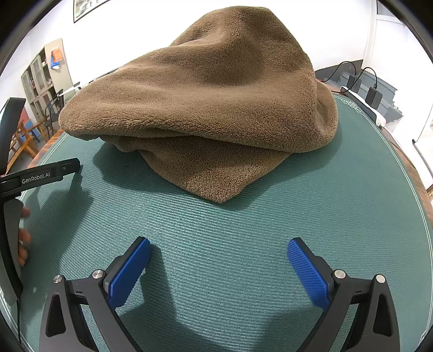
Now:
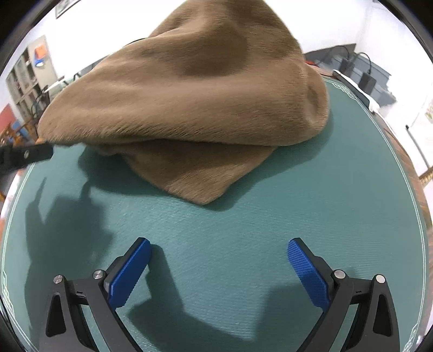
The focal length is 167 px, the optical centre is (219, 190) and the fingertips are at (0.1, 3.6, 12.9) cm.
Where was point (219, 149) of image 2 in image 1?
[237, 150]
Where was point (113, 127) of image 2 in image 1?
[138, 120]
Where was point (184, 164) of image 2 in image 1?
[202, 162]
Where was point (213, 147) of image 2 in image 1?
[231, 148]
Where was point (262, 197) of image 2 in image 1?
[274, 200]
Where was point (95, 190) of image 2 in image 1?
[109, 186]
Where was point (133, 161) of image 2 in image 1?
[151, 158]
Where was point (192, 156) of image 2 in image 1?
[210, 155]
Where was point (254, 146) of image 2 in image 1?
[269, 149]
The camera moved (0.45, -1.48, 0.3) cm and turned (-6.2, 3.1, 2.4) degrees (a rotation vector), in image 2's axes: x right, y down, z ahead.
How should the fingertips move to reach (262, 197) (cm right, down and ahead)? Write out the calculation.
In image 1: (274, 200)
Lens distortion: small
With the camera's turn undone = (274, 200) rotated by (6.2, -3.1, -2.4) degrees = (264, 180)
Disparity in y = 180 - 197 = -17 px
Pixels from centre = 180 - 190 = -10 px
Depth = (focal length · move down - pixels from centre · move ahead) / disparity = (167 · (-1.48) - (-10) · 0.3) / (-17) = (-247.16 - (-3)) / (-17) = -244.16 / (-17) = 14.4 cm
Right of the camera ≈ 3.9 cm
Down from the camera ≈ 0.6 cm
From the fingertips = (right, down, depth) - fingertips = (3.9, 0.6, 14.4) - (0.1, 3.6, 12.9) = (3.8, -3.0, 1.5) cm
Would closing now pinch that exact spot? no
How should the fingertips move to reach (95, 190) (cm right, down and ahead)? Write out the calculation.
In image 1: (109, 186)
Lens distortion: large, but it has little effect on this depth
With the camera's turn undone = (109, 186) rotated by (6.2, -3.1, -2.4) degrees = (94, 172)
Disparity in y = 172 - 190 = -18 px
Pixels from centre = 172 - 190 = -18 px
Depth = (focal length · move down - pixels from centre · move ahead) / disparity = (167 · (-1.48) - (-18) · 0.3) / (-18) = (-247.16 - (-5.4)) / (-18) = -241.76 / (-18) = 13.4 cm
Right of the camera ≈ -12.5 cm
Down from the camera ≈ 0.0 cm
From the fingertips = (right, down, depth) - fingertips = (-12.5, 0.0, 13.4) - (0.1, 3.6, 12.9) = (-12.6, -3.6, 0.5) cm
Would closing now pinch that exact spot? no
